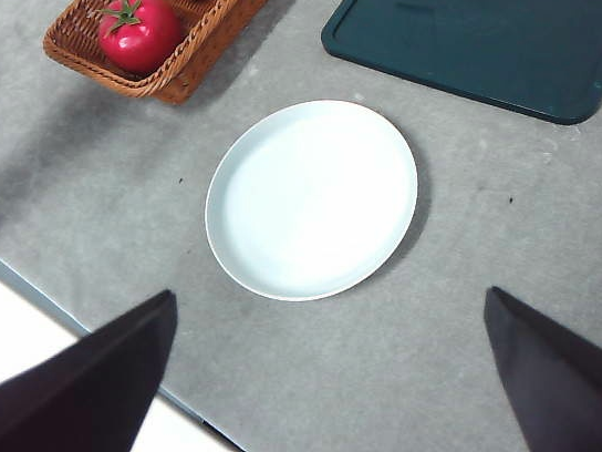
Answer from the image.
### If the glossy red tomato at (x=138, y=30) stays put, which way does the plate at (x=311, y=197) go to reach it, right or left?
left

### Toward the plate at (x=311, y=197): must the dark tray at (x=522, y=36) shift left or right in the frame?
left

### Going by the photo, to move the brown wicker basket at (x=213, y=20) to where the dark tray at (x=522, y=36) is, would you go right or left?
right

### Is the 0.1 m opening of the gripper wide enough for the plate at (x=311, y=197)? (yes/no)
no

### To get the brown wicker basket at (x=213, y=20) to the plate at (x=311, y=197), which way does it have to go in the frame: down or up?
down

